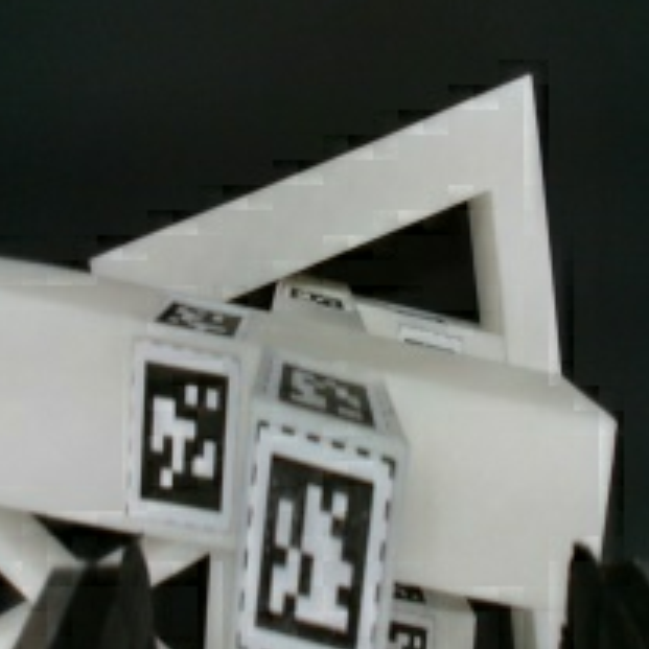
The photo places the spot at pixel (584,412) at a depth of 0.13 m.
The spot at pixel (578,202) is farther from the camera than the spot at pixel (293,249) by 0.03 m.
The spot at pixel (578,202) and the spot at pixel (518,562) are 0.13 m apart.
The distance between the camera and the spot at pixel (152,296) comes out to 0.14 m.
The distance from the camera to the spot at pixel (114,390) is 0.12 m.
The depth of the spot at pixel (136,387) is 0.12 m.
